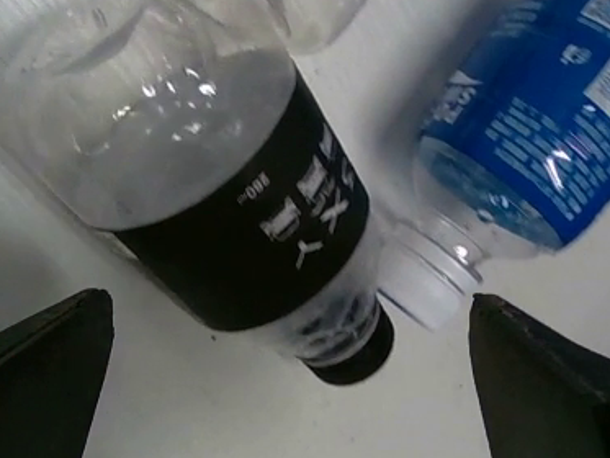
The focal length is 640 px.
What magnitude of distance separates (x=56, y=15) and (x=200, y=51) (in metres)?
0.05

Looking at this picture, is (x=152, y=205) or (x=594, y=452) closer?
(x=594, y=452)

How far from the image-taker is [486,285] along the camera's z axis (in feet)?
0.87

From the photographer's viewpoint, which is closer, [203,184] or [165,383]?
[203,184]

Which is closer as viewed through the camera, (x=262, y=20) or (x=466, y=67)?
(x=262, y=20)

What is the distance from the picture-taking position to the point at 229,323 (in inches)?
6.24

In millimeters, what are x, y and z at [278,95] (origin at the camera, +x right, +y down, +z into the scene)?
(-6, -29, 140)

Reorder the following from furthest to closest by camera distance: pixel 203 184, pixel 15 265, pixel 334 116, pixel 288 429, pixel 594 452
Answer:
pixel 288 429 > pixel 334 116 > pixel 15 265 > pixel 203 184 > pixel 594 452

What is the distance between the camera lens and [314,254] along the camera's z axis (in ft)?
0.50

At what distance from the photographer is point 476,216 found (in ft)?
0.64

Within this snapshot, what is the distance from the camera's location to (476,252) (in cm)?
20.0

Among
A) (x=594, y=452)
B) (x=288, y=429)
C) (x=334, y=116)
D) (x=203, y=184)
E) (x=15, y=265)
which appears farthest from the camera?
(x=288, y=429)

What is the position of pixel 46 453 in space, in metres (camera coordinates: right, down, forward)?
(-0.047, 0.040, 0.115)

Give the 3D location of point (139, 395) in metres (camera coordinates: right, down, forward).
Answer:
(-0.054, 0.054, 0.210)

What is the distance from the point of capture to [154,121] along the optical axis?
13.6 centimetres

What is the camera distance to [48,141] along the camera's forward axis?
0.14m

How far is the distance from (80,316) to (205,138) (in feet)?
0.15

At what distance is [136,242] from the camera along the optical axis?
141 millimetres

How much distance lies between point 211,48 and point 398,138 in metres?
0.10

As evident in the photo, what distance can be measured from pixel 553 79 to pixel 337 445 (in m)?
0.16

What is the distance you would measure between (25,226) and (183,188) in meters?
0.07

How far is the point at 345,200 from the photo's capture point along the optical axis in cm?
15.7
